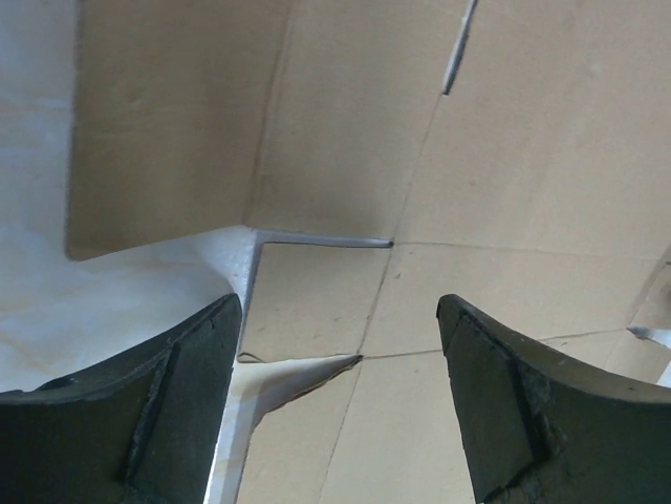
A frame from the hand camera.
Tell me which of pixel (404,349) and pixel (17,355) sits nearer to the lens.
That's pixel (17,355).
Can you tell me which is farther away, pixel (221,51) or pixel (561,44)?
That would be pixel (561,44).
Let me know the depth of pixel (542,400). Measure in cm.
Somewhere near 7.4 centimeters.
If I'm looking through this camera, how far away is pixel (507,15)? Measure in cm.
Estimated at 15.2 centimeters.
